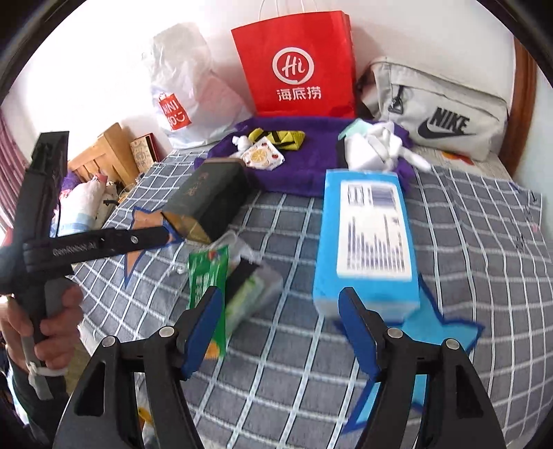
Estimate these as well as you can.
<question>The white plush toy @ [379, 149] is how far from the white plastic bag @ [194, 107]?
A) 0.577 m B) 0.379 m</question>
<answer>B) 0.379 m</answer>
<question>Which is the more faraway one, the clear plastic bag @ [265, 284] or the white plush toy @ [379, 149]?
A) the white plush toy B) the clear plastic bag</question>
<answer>A) the white plush toy</answer>
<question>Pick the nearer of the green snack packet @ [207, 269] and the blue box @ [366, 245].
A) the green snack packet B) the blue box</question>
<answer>B) the blue box</answer>
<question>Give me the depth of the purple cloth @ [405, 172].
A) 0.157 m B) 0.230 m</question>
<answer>B) 0.230 m</answer>
